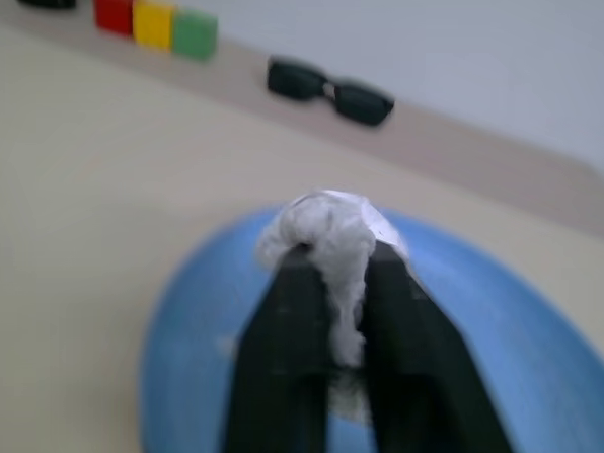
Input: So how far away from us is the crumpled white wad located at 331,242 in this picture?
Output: roughly 3.0 inches
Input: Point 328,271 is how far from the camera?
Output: roughly 2.9 inches
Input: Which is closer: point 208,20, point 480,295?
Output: point 480,295
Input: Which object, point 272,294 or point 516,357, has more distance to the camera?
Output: point 516,357
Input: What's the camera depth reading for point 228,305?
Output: roughly 6.7 inches
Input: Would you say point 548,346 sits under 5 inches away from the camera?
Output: no
